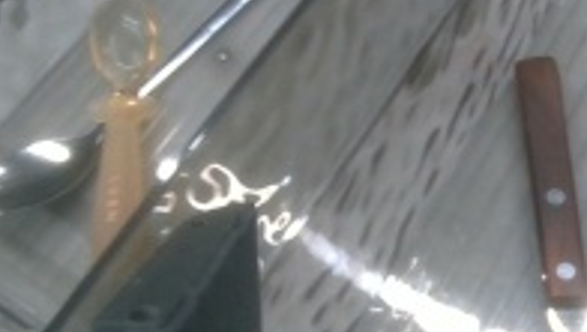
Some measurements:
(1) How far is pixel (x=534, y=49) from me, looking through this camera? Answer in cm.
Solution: 25.3 cm
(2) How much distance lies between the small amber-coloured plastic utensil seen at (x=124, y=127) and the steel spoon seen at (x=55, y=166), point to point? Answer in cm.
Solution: 3.0 cm
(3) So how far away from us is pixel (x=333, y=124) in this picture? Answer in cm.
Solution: 23.5 cm
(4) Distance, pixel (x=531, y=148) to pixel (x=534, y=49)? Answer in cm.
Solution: 5.5 cm
